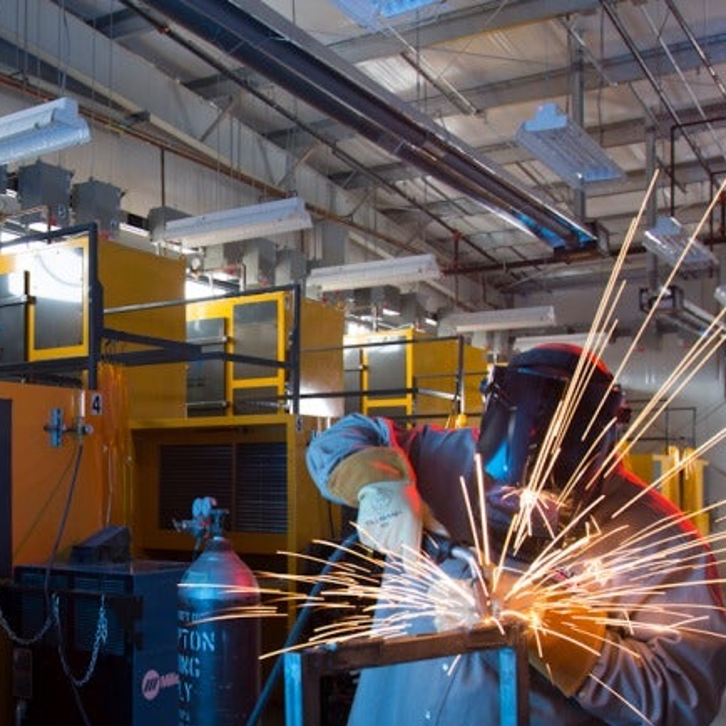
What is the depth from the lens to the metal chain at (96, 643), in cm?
349.0
